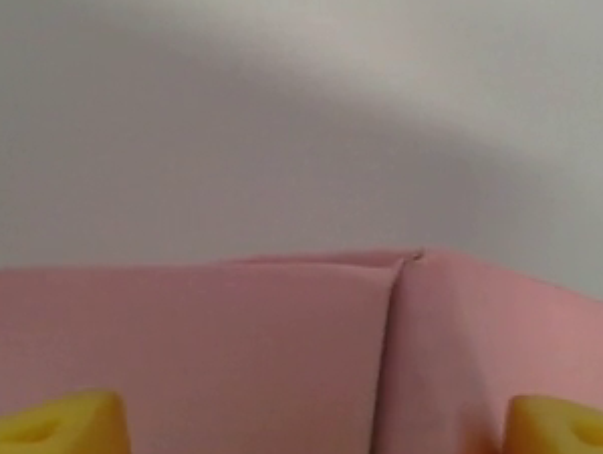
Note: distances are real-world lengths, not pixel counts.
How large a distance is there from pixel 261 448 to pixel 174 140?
98mm

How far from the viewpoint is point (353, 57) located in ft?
0.770

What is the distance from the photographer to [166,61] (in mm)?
185

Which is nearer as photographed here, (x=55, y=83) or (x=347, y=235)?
(x=55, y=83)

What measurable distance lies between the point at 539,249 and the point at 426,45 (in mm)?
106

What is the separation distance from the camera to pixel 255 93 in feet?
0.675

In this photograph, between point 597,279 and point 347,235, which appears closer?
point 347,235

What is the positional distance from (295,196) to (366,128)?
37 mm

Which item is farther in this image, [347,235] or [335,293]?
[347,235]

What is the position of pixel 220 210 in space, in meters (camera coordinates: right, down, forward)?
(-0.020, -0.004, 0.198)

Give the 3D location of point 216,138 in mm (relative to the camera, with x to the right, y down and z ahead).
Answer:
(-21, -22, 197)

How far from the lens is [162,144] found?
0.185 meters

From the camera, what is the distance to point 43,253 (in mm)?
164

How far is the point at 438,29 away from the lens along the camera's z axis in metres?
0.267

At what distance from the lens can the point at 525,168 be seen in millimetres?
312

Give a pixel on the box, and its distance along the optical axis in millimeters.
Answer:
(283, 424), 105 millimeters

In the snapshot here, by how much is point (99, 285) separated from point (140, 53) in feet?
0.224

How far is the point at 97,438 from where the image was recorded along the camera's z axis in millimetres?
91
